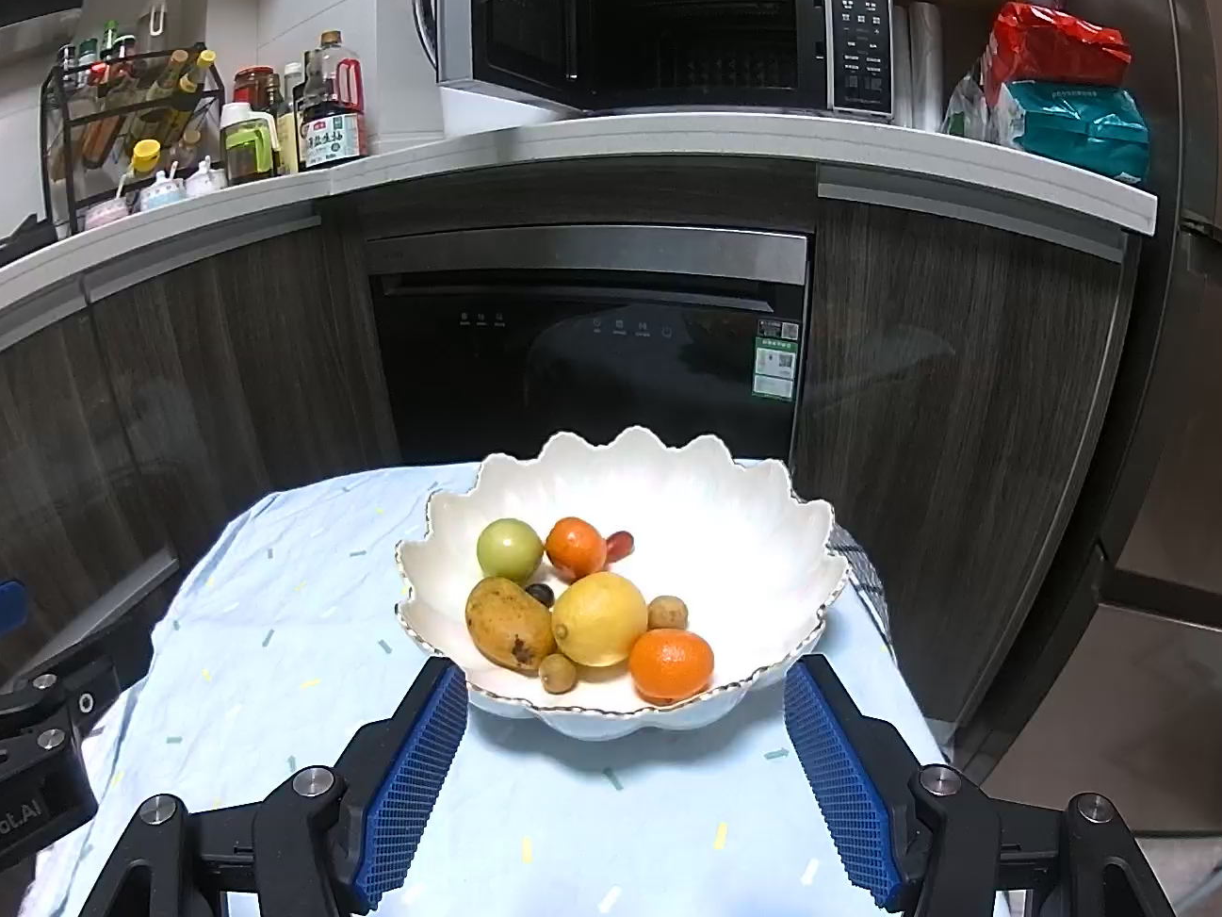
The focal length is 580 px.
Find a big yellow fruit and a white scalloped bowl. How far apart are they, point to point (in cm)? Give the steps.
Big yellow fruit: pixel (603, 612), depth ≈ 31.9 cm
White scalloped bowl: pixel (728, 539), depth ≈ 43.0 cm
Gap across the image ≈ 9.6 cm
Depth gap = 43.0 - 31.9 = 11.1 cm
Straight-line distance = sqrt(gap across the image^2 + depth gap^2) = sqrt(9.6^2 + 11.1^2) = 14.7 cm
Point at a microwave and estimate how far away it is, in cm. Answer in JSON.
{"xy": [513, 21], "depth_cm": 43.6}
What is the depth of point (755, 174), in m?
0.47
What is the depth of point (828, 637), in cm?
36.0
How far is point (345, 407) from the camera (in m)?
0.79
